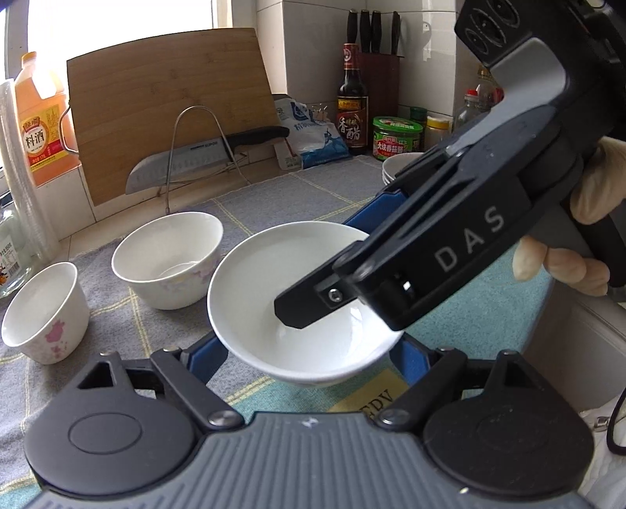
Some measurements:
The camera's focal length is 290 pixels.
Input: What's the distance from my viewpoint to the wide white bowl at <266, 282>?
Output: 18.4 cm.
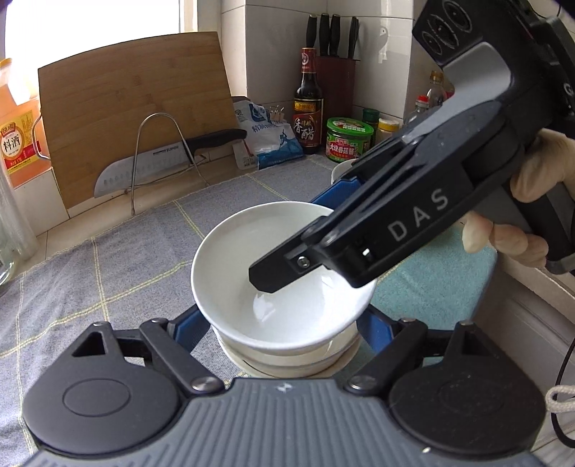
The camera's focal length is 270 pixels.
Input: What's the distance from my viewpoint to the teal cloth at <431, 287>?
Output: 28.2 cm.
